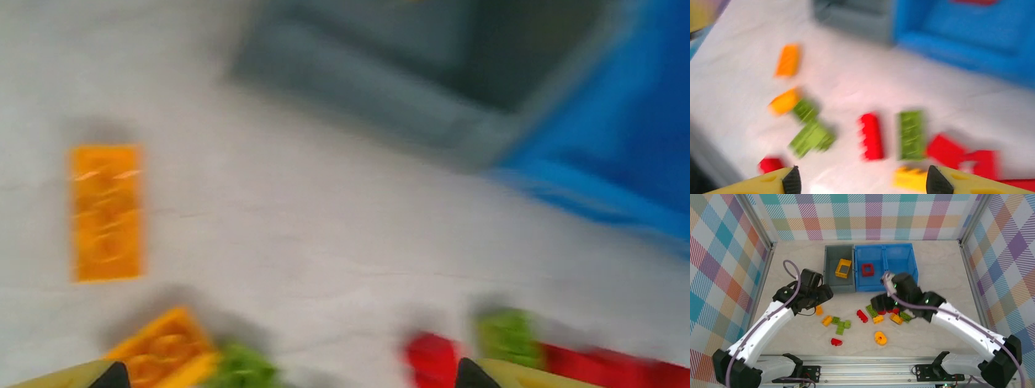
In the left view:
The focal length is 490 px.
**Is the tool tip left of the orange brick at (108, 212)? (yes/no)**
no

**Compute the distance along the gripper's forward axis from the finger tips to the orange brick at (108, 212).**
13 cm in the pointing direction.

